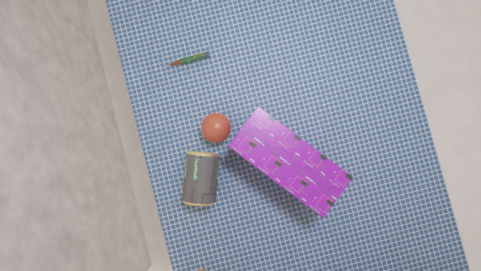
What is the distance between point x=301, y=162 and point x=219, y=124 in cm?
18.8 cm.
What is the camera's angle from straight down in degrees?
2 degrees.
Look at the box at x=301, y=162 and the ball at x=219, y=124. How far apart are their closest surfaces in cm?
1.5 cm.
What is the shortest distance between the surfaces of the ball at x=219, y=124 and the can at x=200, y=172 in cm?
2.4 cm.
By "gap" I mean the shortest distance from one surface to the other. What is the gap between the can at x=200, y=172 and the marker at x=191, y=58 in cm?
20.2 cm.
